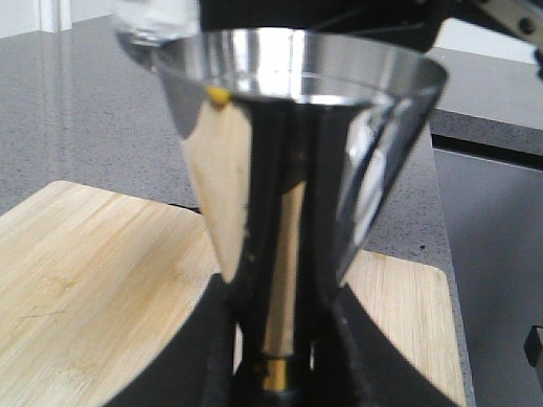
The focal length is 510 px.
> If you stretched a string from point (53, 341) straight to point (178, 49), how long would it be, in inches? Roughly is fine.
about 8 in
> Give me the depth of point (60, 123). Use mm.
about 516 mm
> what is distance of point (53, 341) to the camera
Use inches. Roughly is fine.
about 10 in
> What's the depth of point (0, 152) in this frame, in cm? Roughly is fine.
about 44 cm
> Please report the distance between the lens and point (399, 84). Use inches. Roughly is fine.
about 4 in
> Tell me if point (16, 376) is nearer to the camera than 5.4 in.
no
